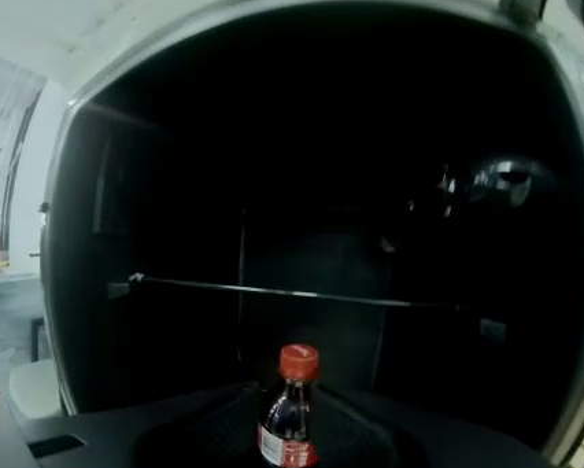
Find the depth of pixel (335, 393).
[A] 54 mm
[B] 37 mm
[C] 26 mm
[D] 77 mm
[D] 77 mm

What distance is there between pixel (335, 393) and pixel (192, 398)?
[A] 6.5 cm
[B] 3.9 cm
[A] 6.5 cm

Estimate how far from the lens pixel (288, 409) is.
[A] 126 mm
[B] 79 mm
[B] 79 mm

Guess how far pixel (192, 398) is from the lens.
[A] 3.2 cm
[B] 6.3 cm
[B] 6.3 cm

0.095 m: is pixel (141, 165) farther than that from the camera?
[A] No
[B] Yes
[B] Yes

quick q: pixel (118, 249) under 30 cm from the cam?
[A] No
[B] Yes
[B] Yes

